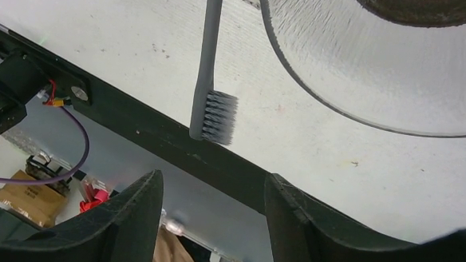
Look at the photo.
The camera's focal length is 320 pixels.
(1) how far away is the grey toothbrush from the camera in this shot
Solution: 12.1 centimetres
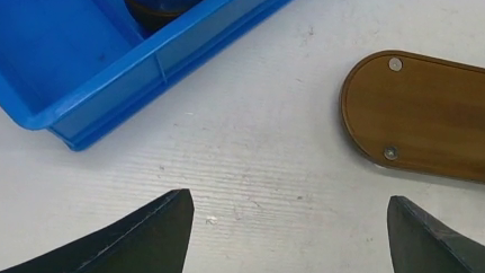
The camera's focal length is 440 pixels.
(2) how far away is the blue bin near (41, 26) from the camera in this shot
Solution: 34.5 centimetres
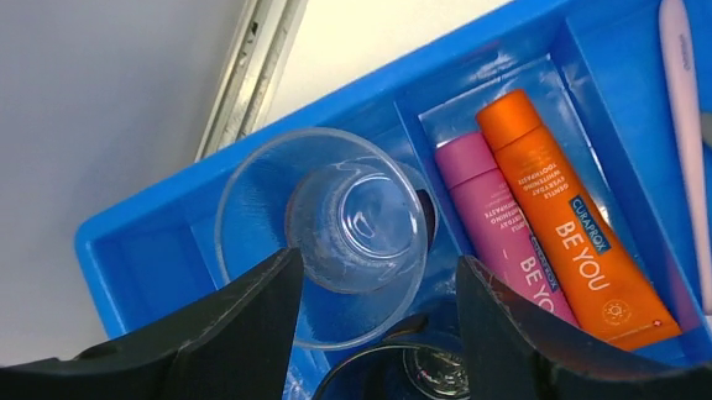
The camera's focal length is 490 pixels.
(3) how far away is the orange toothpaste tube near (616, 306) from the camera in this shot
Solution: 24.6 centimetres
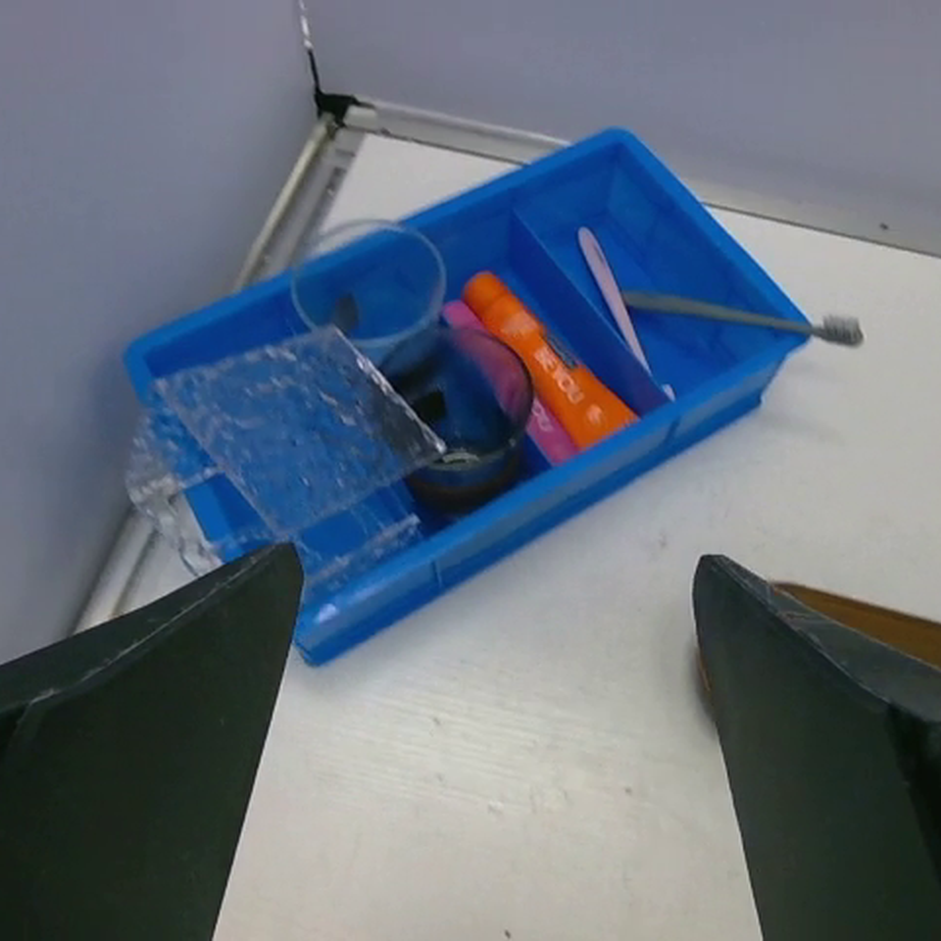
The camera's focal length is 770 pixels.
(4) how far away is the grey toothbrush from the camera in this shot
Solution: 41.6 centimetres
